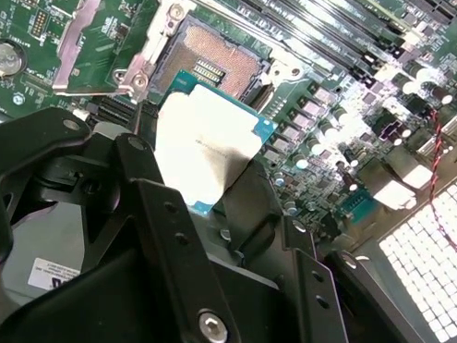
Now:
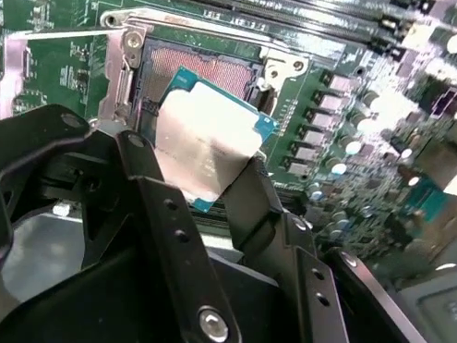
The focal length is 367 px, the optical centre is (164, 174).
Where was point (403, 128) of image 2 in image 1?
[356, 143]
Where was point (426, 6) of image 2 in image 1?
[397, 52]
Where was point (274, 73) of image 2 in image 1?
[277, 72]
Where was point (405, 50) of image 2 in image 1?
[375, 81]
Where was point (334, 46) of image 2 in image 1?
[326, 64]
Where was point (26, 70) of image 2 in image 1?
[75, 11]
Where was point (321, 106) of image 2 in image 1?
[303, 109]
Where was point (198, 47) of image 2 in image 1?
[225, 34]
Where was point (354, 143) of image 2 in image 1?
[318, 146]
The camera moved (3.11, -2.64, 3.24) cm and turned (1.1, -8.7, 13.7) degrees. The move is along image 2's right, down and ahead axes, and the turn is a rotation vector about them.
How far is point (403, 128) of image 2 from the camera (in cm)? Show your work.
In image 1: (356, 143)
Lens distortion: small
With the camera's turn undone = (356, 143) rotated by (-1.1, 8.7, -13.7) degrees = (419, 92)
Parallax in y = 92 − 128 = -36 px
Pixels from centre = 92 − 174 = -82 px
Depth = (focal length × move down − pixels from centre × move ahead) ÷ parallax = (367 × (-2.64) − (-82) × 3.24) ÷ (-36) = (-968.88 − (-265.68)) ÷ (-36) = -703.2 ÷ (-36) = 19.5 cm
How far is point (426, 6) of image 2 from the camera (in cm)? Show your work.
In image 1: (397, 52)
Lens distortion: small
With the camera's turn undone = (397, 52) rotated by (-1.1, 8.7, -13.7) degrees = (441, -17)
Parallax in y = -17 − 6 = -23 px
Pixels from centre = -17 − 174 = -191 px
Depth = (focal length × move down − pixels from centre × move ahead) ÷ parallax = (367 × (-2.64) − (-191) × 3.24) ÷ (-23) = (-968.88 − (-618.84)) ÷ (-23) = -350.04 ÷ (-23) = 15.2 cm
